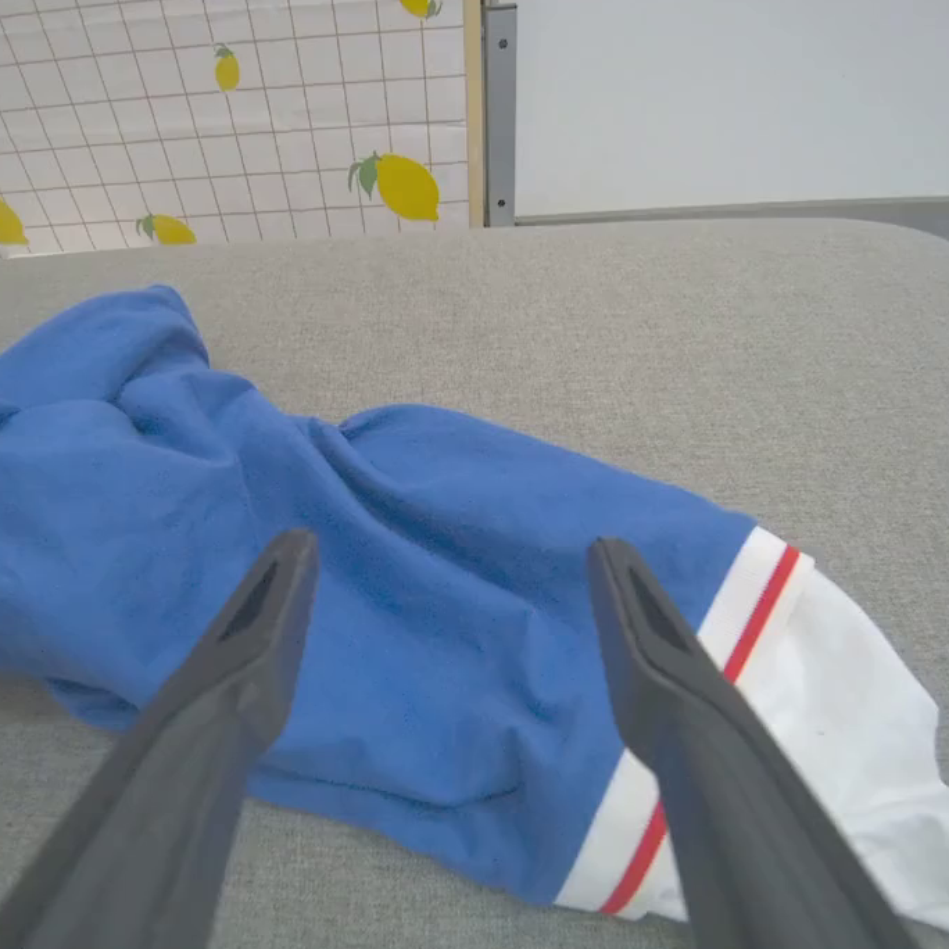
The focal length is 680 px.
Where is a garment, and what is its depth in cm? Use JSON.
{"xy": [160, 533], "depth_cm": 18.9}
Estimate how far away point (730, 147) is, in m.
0.934
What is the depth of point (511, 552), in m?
0.214
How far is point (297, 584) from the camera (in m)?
0.098
